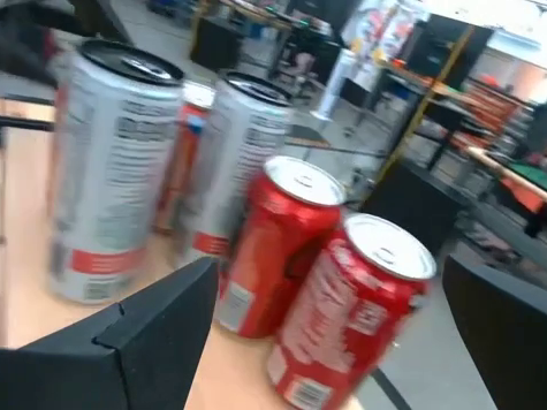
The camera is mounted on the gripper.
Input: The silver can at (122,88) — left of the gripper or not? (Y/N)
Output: Y.
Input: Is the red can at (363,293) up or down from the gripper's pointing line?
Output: For pointing at the red can at (363,293), the required vertical shift in the gripper frame is down.
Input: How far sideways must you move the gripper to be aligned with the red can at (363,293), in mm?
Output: Roughly 21 millimeters to the right for the red can at (363,293).
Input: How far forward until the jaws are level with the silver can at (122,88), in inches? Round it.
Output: Roughly 4 inches ahead of the tips.
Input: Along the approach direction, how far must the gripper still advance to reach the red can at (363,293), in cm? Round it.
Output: Close to 6 centimeters.
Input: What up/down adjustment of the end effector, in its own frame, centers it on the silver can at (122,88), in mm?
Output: The up/down move of the end effector in its own frame that lines it up with the silver can at (122,88) is 45 millimeters up.
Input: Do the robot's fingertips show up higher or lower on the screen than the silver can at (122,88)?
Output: In the camera image, the robot's fingertips appear lower than the silver can at (122,88).
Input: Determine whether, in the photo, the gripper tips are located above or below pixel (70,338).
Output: The gripper tips appear above pixel (70,338) in the photo.
